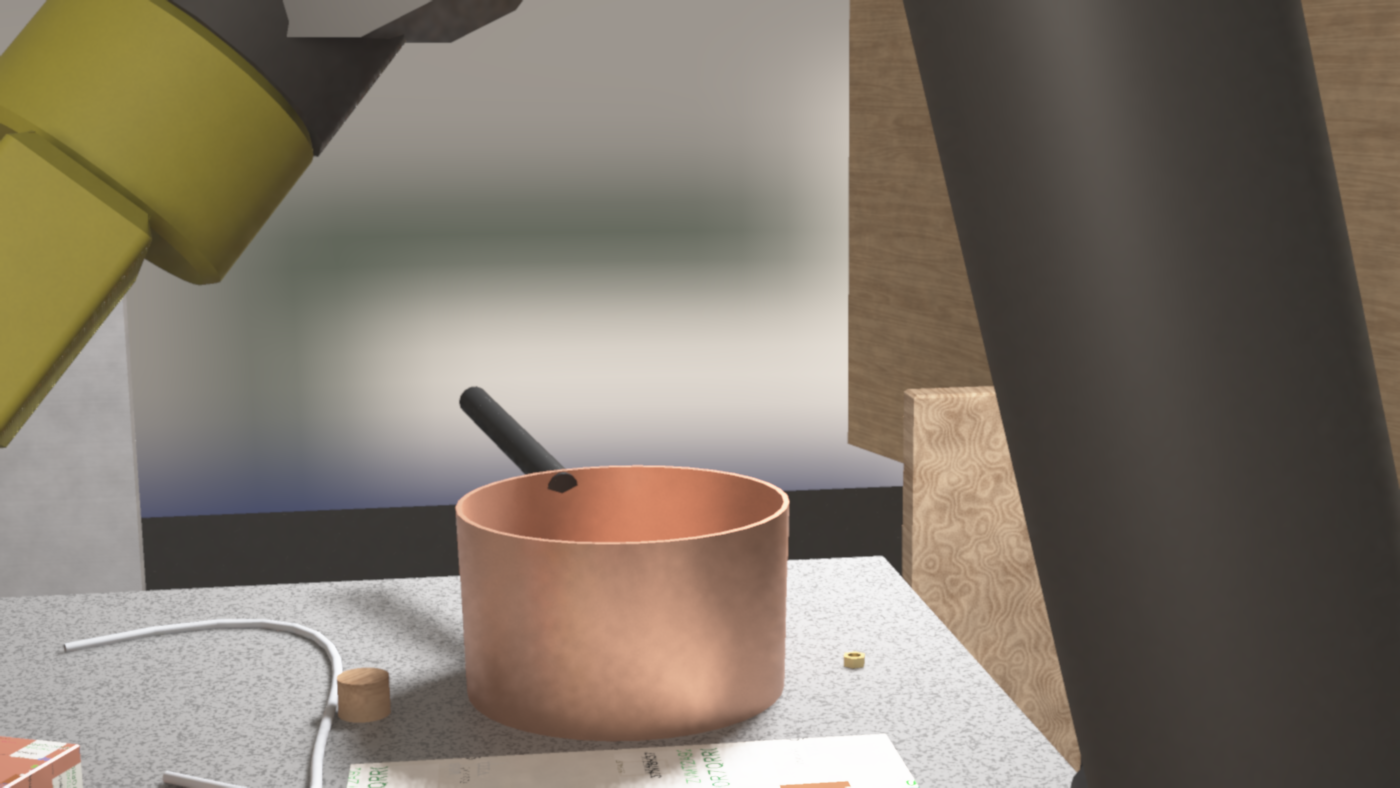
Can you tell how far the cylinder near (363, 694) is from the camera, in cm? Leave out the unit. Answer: 104.8
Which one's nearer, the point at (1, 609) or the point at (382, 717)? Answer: point at (382, 717)
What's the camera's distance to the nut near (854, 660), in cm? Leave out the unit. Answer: 113.4
